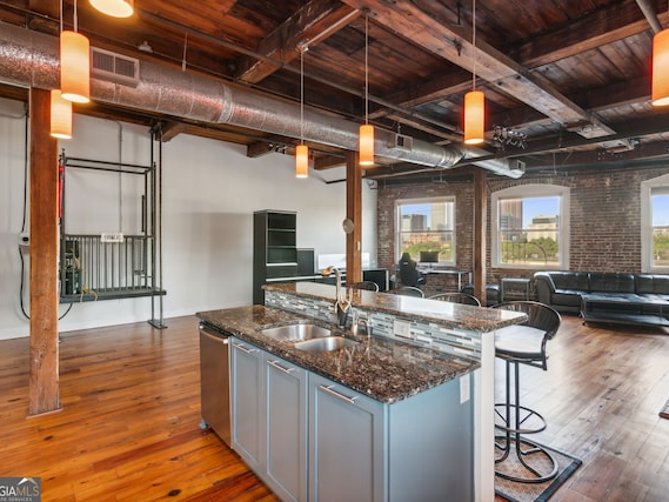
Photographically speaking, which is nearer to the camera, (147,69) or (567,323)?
(147,69)

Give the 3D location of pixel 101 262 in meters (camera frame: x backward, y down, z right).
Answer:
(-5.69, 0.17, -3.43)

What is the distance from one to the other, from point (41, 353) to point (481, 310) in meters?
3.21

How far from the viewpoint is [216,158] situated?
22.6ft

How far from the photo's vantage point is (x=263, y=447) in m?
2.06

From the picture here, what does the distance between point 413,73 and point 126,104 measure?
99.3 inches

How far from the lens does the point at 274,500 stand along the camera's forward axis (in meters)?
2.01

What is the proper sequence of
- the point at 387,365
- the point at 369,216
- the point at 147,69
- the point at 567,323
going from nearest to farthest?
1. the point at 387,365
2. the point at 147,69
3. the point at 567,323
4. the point at 369,216

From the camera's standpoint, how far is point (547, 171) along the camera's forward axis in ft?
24.9

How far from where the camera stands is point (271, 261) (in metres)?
6.89

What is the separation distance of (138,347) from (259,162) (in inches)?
161

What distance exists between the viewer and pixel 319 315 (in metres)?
2.69

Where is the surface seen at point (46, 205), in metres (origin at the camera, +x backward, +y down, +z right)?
(-2.94, -0.35, -2.19)

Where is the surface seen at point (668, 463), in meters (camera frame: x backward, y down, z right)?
(-2.30, 1.31, 2.05)

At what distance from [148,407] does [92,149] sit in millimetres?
4214

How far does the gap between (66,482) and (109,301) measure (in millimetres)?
4185

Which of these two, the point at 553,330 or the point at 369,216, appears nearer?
the point at 553,330

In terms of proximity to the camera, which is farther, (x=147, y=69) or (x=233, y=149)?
(x=233, y=149)

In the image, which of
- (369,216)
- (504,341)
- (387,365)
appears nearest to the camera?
(387,365)

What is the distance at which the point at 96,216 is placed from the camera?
18.6 feet

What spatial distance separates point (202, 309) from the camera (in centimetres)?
680

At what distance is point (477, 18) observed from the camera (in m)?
2.71

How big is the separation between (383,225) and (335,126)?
603 cm
